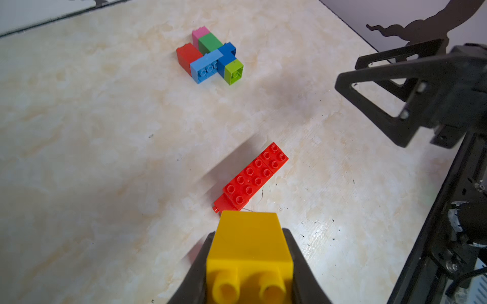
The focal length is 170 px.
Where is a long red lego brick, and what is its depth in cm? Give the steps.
Pixel: (247, 183)
Edge pixels: (219, 212), (280, 150)
Size in pixels = sqrt((280 - 219)**2 + (212 - 150)**2) = 87 px
Physical size ~ 11.6 cm
Distance from the camera = focal length * physical size / size in pixels = 170 * 11.6 / 87 = 22.7 cm
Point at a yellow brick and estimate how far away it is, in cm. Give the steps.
Pixel: (249, 261)
Edge pixels: (207, 257), (291, 257)
Size in pixels = 291 - 207 = 84 px
Physical size ~ 3.2 cm
Distance from the camera = focal length * physical size / size in pixels = 170 * 3.2 / 84 = 6.5 cm
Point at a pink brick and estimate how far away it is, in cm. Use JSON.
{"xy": [202, 32], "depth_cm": 33.3}
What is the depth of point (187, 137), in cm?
28.6
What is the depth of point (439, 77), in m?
0.12
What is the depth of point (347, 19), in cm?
54.2
